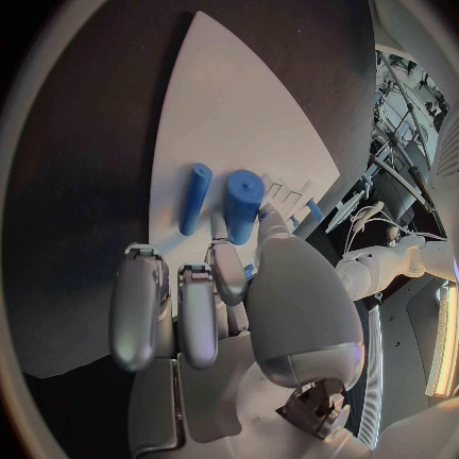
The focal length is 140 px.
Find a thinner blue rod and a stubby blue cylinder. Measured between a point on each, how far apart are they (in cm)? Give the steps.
Thinner blue rod: at (194, 198), depth: about 9.0 cm
Stubby blue cylinder: at (242, 204), depth: about 10.9 cm
Difference in the image plane: about 3.1 cm
Depth difference = 10.9 - 9.0 = 1.9 cm
Total distance = sqrt(difference in the image plane^2 + depth difference^2) = sqrt(3.1^2 + 1.9^2) = 3.6 cm
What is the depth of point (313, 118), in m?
0.12
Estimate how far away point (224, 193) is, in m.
0.13
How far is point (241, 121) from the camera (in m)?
0.08
